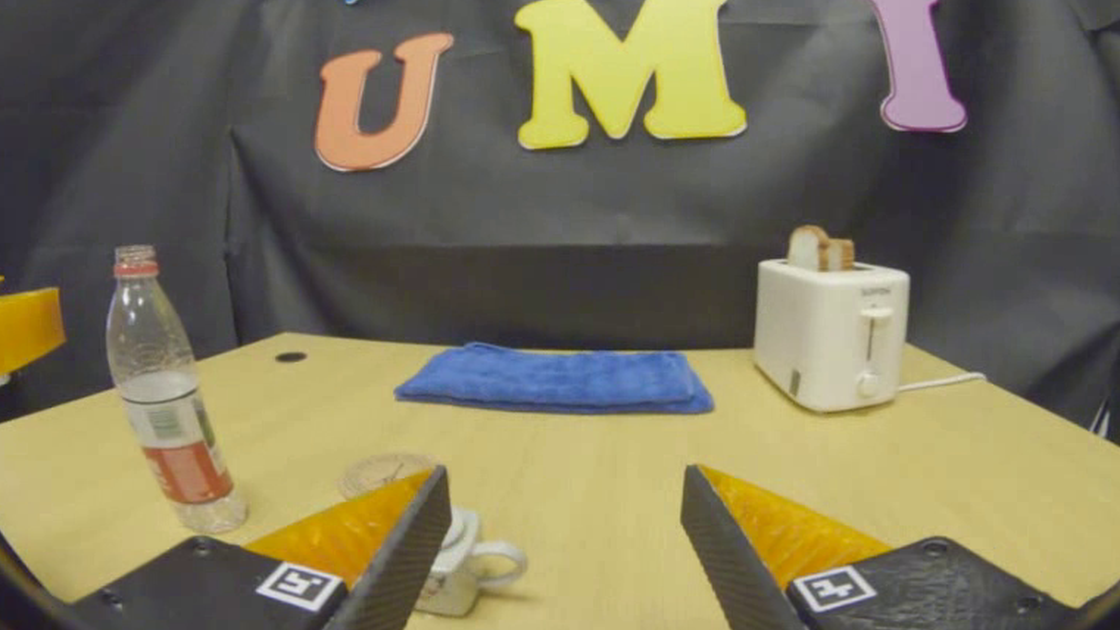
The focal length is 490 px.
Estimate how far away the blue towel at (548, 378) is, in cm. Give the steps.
Real size ≈ 33.8 cm
Edges: (418, 373), (704, 386)
Size in pixels = sqrt((704 - 418)^2 + (386 - 373)^2) = 286 px
Depth = focal length * real size / size in pixels = 490 * 33.8 / 286 = 57.9 cm
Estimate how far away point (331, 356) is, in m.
0.718
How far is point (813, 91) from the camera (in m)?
0.546
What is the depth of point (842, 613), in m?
0.054
